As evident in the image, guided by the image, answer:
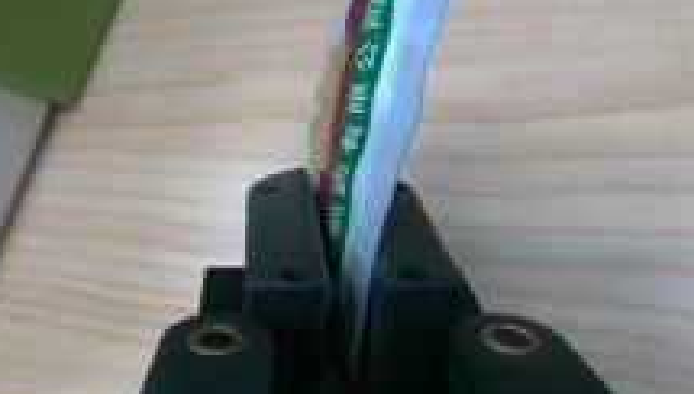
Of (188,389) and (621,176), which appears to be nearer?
(188,389)

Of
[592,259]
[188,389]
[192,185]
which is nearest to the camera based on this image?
[188,389]

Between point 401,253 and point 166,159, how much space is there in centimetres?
12.6

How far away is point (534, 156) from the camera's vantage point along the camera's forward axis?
171 mm

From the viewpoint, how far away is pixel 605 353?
14.4cm

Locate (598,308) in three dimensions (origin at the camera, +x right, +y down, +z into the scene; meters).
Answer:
(0.050, 0.023, 0.149)

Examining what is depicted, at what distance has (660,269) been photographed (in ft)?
0.495

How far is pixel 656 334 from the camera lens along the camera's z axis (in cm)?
14.4

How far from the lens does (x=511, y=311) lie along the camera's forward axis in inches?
5.99

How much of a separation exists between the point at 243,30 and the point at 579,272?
12.2 cm

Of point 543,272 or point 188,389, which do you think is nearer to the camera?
point 188,389

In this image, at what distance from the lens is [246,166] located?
0.614ft

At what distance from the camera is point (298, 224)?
9.4 centimetres

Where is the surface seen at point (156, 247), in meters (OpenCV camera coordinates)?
(-0.050, 0.013, 0.179)

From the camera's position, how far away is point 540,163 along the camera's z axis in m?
0.170

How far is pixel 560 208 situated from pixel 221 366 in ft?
0.368

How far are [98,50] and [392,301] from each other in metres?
0.183

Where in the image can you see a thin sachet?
(372, 82)
